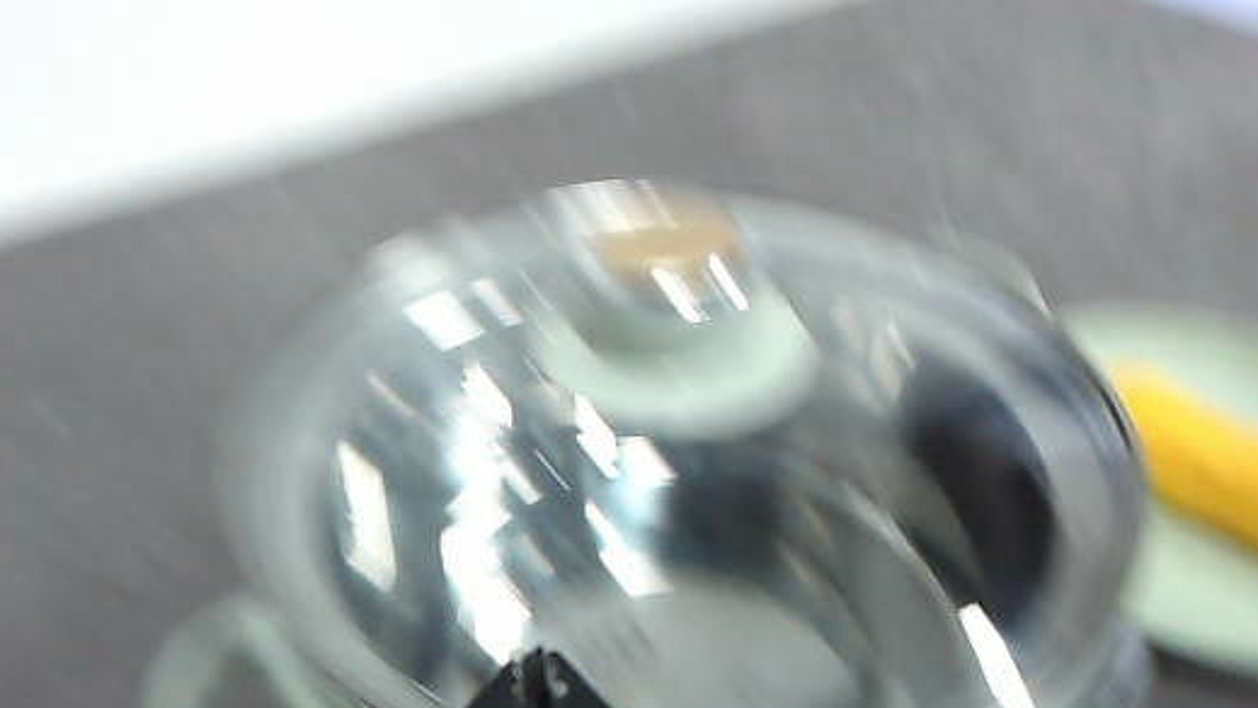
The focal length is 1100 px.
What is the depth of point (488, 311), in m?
0.380
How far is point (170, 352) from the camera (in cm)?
61.2
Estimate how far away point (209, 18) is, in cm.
71.8
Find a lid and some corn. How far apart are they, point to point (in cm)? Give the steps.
Lid: at (694, 507), depth ≈ 42.1 cm
Corn: at (1227, 471), depth ≈ 43.6 cm
Gap in the image plane ≈ 21.2 cm
Depth gap = 43.6 - 42.1 = 1.5 cm
Straight-line distance = √(gap in the image plane² + depth gap²) = √(21.2² + 1.5²) = 21.3 cm
